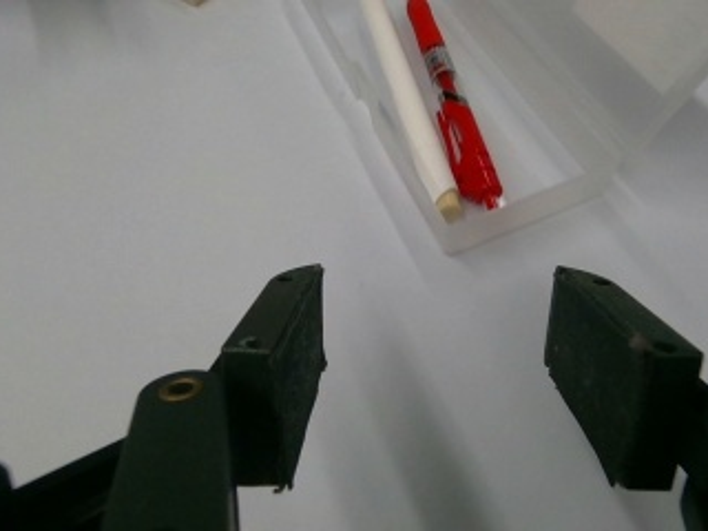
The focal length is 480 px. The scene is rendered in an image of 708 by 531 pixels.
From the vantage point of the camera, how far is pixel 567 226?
173 millimetres

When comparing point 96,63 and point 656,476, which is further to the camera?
point 96,63

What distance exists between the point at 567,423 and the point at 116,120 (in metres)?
0.23

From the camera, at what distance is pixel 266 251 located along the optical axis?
0.18 m

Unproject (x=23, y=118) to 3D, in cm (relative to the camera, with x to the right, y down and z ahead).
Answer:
(-15.7, -7.0, 24.0)

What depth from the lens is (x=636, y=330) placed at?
0.232 feet

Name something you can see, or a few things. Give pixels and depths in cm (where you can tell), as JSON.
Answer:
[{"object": "white stick", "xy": [401, 100], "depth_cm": 19.7}, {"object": "red pen", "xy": [456, 122], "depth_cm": 18.8}, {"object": "clear plastic pencil case", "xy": [538, 189]}]

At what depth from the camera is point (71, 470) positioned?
65mm

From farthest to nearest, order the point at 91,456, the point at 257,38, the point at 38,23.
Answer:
1. the point at 38,23
2. the point at 257,38
3. the point at 91,456

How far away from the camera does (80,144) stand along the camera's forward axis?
0.23 metres

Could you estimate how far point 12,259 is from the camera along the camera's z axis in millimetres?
198

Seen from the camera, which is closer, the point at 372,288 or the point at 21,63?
the point at 372,288

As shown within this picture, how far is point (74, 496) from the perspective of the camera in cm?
6.4

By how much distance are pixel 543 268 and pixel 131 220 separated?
161 mm

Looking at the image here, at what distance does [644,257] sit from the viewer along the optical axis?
162mm

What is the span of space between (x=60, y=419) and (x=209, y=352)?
5.1cm

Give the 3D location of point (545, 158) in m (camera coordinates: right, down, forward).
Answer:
(0.077, -0.043, 0.188)

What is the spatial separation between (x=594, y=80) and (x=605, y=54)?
1.0 centimetres
